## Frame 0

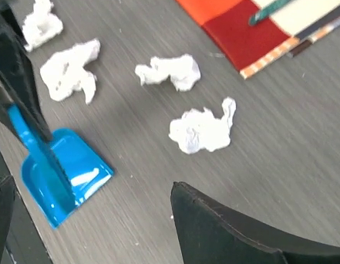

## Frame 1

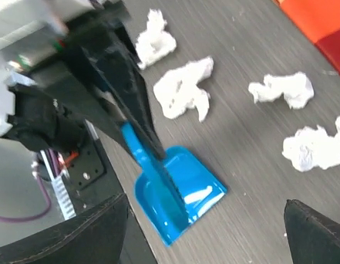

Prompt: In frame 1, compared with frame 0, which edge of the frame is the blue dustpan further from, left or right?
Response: left

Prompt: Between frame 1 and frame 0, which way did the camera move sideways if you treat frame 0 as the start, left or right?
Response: left

